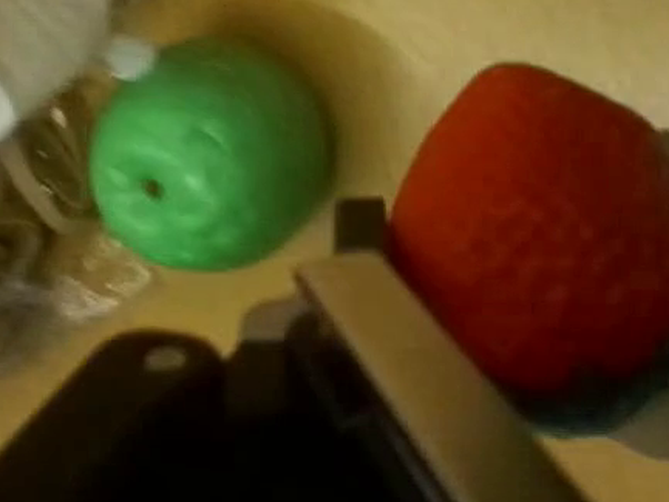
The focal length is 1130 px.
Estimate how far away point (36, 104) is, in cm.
34.3
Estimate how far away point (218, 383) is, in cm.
11.5
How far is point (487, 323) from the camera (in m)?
0.127
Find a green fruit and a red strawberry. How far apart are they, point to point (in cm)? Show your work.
Green fruit: pixel (213, 161), depth ≈ 35.4 cm
Red strawberry: pixel (556, 249), depth ≈ 12.7 cm
Difference across the image ≈ 6.3 cm
Depth difference = 35.4 − 12.7 = 22.7 cm
Straight-line distance = √(difference across the image² + depth difference²) = √(6.3² + 22.7²) = 23.6 cm
